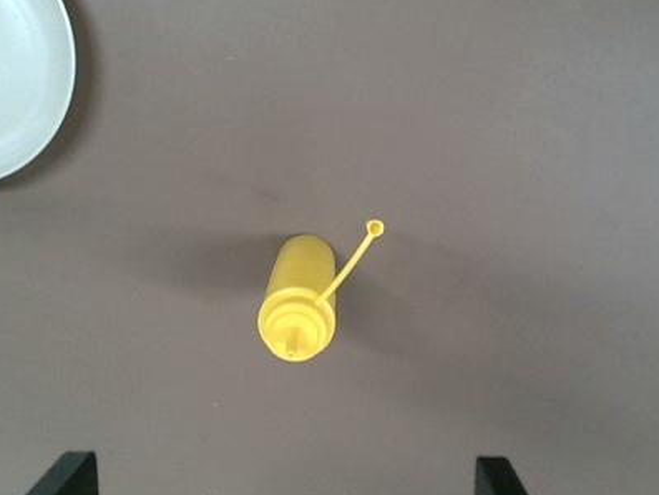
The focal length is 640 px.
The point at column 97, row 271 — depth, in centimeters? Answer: 53.3 cm
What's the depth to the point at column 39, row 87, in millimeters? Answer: 486 mm
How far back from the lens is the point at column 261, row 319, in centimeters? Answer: 39.7 cm
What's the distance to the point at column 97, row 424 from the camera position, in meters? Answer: 0.571 m
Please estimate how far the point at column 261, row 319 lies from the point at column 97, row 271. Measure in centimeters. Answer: 20.5 cm
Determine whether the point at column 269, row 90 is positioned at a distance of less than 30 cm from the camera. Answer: no
